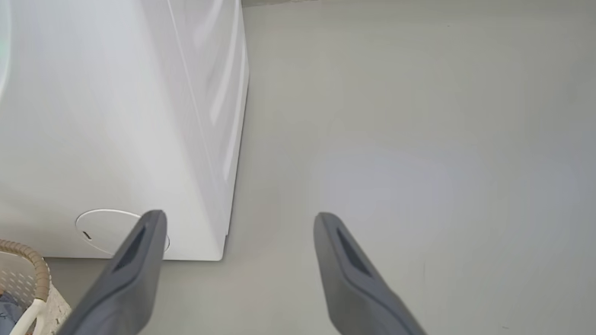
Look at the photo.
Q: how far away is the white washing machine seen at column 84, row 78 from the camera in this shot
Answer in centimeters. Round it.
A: It's roughly 23 cm from the lens.
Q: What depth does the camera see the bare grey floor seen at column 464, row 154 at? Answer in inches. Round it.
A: Its depth is about 22 in.
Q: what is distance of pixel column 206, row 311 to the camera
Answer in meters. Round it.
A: 0.41 m.
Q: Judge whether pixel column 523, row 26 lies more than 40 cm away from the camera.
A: Yep.
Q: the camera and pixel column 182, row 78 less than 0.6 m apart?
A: Yep.
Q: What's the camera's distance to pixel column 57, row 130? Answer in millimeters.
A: Its depth is about 269 mm.
